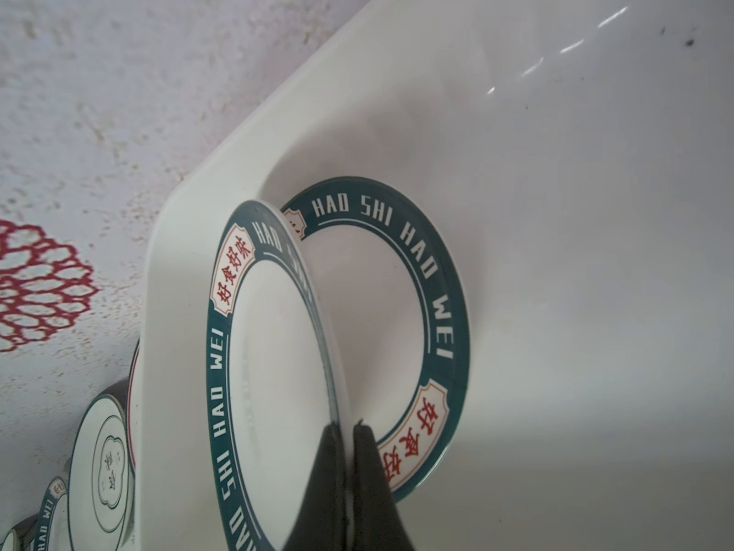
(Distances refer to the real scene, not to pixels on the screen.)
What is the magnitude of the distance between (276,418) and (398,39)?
0.188 metres

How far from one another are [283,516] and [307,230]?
0.158 m

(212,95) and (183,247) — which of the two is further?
(183,247)

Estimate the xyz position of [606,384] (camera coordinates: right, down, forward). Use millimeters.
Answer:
(94, 40, 128)

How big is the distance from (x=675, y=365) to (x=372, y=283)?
131 mm

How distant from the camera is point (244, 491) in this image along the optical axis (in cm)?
17.5

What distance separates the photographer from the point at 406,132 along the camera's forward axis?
180mm

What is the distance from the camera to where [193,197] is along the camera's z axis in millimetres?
206

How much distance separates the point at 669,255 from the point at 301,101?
171mm

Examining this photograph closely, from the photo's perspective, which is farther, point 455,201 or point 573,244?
point 455,201

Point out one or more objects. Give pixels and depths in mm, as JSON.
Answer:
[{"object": "matching plate", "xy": [436, 306], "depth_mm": 158}, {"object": "plastic bin", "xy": [580, 214], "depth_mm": 138}, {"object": "green-rimmed plate", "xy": [275, 382], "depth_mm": 173}]

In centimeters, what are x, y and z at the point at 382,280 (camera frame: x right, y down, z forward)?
(0.9, 0.2, 18.5)

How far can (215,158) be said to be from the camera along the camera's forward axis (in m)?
0.189

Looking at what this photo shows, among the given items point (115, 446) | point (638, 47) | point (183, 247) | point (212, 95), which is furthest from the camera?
point (115, 446)

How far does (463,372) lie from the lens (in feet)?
0.465

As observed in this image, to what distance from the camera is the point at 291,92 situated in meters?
0.155

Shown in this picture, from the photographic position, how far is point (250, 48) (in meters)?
0.189

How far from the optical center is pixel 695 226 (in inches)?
4.70
